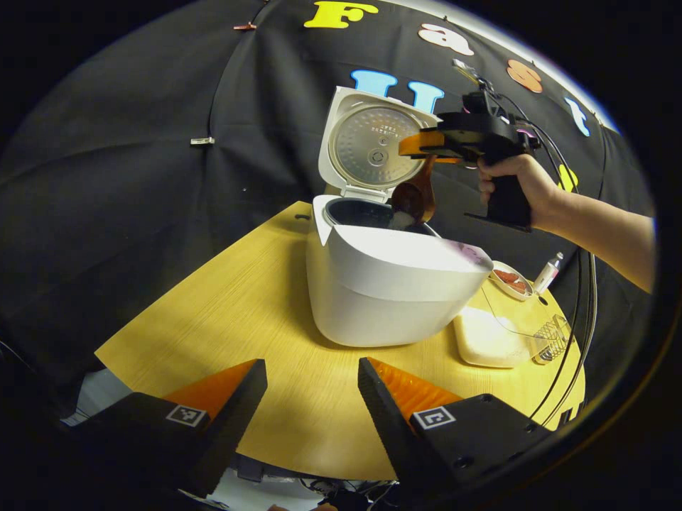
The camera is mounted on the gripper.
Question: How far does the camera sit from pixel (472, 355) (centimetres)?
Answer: 30.6 centimetres

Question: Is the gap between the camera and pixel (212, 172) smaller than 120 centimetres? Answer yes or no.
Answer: Yes

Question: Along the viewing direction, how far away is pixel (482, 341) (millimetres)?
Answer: 333 millimetres

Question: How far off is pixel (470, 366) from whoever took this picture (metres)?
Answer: 0.315 metres

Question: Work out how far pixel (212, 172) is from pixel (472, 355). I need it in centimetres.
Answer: 95.9 centimetres

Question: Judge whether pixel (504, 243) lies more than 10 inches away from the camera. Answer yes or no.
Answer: Yes

